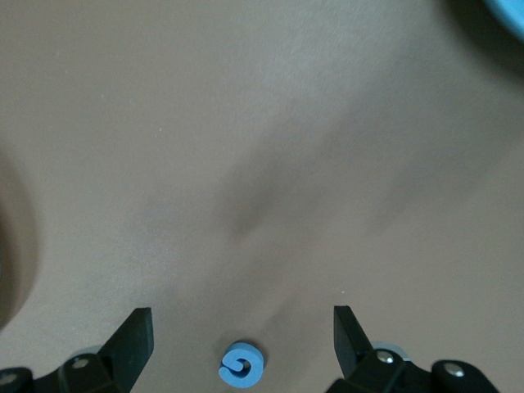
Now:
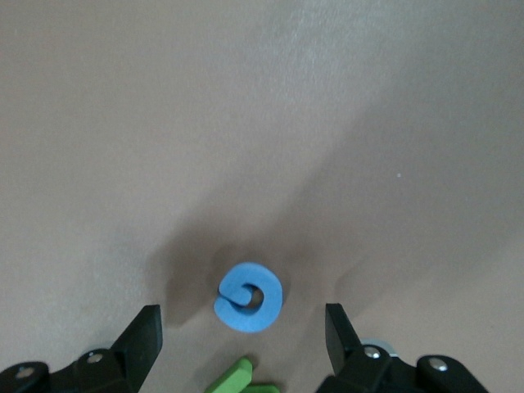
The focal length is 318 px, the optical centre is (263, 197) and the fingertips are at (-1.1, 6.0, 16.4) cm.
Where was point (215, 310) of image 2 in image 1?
[219, 374]
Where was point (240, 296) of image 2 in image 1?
[235, 365]
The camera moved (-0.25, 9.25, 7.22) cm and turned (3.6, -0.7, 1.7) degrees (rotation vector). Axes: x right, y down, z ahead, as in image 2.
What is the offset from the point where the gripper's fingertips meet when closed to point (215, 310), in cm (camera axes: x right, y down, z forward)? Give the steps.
In image 1: (219, 374)
Lens distortion: small
With the camera's turn undone = (219, 374) rotated by (-3.6, 0.7, -1.7) degrees = (227, 402)
Disparity in y = 402 − 310 = 92 px
Pixels from centre = 402 − 197 = 205 px
Depth = (focal length × move down − pixels from centre × move ahead) / disparity = (318 × 9.25 − 205 × 7.22) / 92 = (2941.5 − 1480.1) / 92 = 1461.4 / 92 = 15.9 cm
Right of the camera = (x − centre x) × depth / focal length = (215 − 263) × 15.9 / 318 = -2.4 cm
Down from the camera = (y − centre y) × depth / focal length = (310 − 197) × 15.9 / 318 = 5.7 cm
Offset = (right, down, depth) − fingertips = (-2.4, 5.7, 15.9) − (-1.1, 6.0, 16.4) = (-1.3, -0.3, -0.5) cm
Is that point where the fingertips would close? yes
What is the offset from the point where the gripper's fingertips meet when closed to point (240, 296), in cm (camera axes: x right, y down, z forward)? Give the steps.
In image 1: (235, 365)
Lens distortion: small
With the camera's turn undone = (235, 365) rotated by (-3.6, 0.7, -1.7) degrees = (243, 392)
Disparity in y = 392 − 296 = 96 px
Pixels from centre = 392 − 197 = 195 px
Depth = (focal length × move down − pixels from centre × move ahead) / disparity = (318 × 9.25 − 195 × 7.22) / 96 = (2941.5 − 1407.9) / 96 = 1533.6 / 96 = 16.0 cm
Right of the camera = (x − centre x) × depth / focal length = (240 − 263) × 16.0 / 318 = -1.2 cm
Down from the camera = (y − centre y) × depth / focal length = (296 − 197) × 16.0 / 318 = 5.0 cm
Offset = (right, down, depth) − fingertips = (-1.2, 5.0, 16.0) − (-1.1, 6.0, 16.4) = (-0.1, -1.0, -0.4) cm
Is that point where the fingertips would close? maybe
